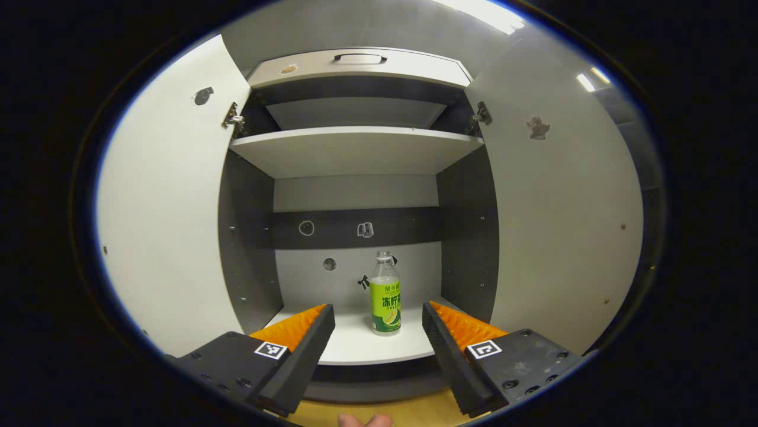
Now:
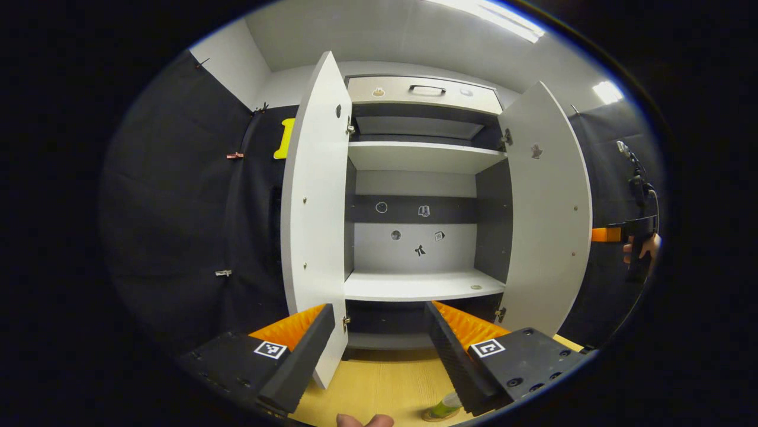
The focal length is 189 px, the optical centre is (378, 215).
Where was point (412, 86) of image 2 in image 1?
[338, 56]
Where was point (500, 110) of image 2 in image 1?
[467, 81]
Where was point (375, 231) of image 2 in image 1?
[301, 260]
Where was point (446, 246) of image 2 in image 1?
[401, 274]
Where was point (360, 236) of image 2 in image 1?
[283, 267]
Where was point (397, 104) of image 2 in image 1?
[314, 79]
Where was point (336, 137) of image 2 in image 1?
[191, 134]
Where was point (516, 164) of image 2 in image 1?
[499, 149]
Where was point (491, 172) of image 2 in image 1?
[459, 167]
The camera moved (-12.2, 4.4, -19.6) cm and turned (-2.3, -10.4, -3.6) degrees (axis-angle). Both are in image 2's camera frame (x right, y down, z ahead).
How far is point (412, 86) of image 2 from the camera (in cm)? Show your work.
Match in image 1: (338, 56)
Lens distortion: too large to triangulate
Estimated depth ≈ 45.6 cm
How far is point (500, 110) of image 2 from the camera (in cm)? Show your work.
Match in image 1: (467, 81)
Lens distortion: too large to triangulate
Estimated depth ≈ 43.8 cm
